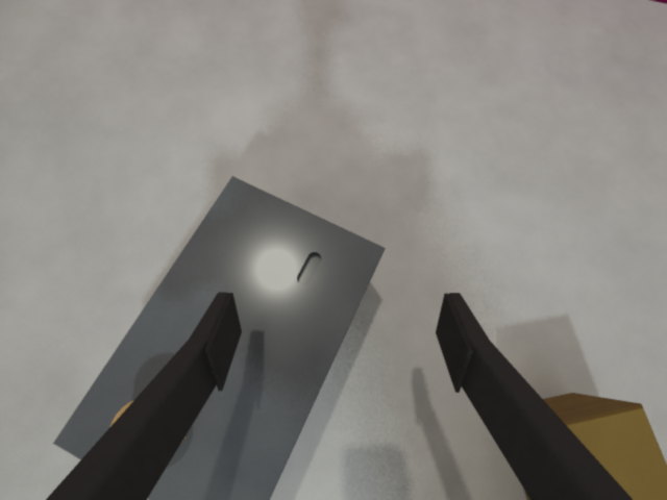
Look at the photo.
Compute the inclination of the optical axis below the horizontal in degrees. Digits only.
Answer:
72
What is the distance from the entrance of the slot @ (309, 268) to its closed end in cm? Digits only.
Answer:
0.4
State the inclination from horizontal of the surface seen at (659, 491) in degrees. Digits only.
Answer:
0
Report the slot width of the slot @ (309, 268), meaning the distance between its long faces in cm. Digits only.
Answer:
0.6
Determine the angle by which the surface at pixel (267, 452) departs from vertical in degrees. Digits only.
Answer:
90
